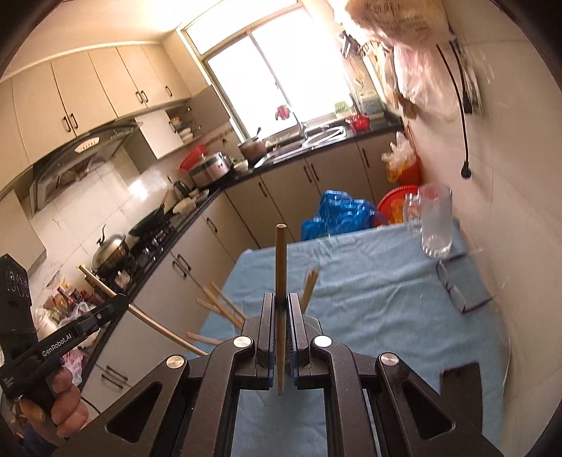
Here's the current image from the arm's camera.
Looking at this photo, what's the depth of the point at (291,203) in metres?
1.63
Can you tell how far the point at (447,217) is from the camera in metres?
0.34
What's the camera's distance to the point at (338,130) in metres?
1.43
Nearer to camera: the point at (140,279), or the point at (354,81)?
point at (140,279)
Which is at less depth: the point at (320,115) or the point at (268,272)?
point at (268,272)
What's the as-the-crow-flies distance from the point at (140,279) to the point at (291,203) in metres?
1.17
